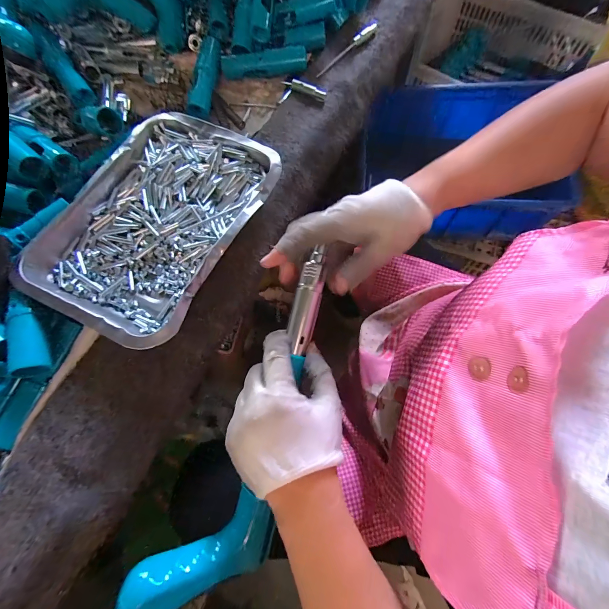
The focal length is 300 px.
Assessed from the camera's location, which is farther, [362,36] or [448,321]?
[362,36]

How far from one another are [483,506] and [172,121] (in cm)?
46.2

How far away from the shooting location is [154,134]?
1.164ft

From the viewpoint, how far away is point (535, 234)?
241 millimetres

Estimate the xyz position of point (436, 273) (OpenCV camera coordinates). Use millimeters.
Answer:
(211, -50, 468)

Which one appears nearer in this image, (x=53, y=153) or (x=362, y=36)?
(x=53, y=153)

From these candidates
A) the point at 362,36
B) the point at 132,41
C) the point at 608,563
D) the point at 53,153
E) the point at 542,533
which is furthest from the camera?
the point at 132,41

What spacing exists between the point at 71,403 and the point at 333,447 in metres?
0.24

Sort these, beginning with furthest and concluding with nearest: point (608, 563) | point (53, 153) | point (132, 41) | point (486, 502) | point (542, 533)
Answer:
point (132, 41), point (53, 153), point (486, 502), point (542, 533), point (608, 563)

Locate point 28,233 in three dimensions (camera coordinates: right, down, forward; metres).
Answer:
(-0.281, -0.072, 0.309)

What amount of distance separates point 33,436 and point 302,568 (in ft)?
0.85

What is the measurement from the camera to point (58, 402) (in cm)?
28.0

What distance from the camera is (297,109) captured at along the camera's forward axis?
15.67 inches

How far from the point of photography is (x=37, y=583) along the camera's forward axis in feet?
0.80

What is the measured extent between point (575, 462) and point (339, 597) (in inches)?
6.98

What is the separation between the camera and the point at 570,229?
8.41 inches

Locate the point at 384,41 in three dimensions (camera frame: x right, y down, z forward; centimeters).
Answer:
(12.0, -39.2, 44.0)

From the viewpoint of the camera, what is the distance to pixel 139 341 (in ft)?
0.86

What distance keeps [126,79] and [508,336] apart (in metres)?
0.61

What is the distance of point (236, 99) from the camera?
0.44m

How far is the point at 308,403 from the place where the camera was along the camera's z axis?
0.732 feet

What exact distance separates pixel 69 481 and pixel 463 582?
1.002 ft

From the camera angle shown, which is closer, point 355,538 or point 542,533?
point 542,533
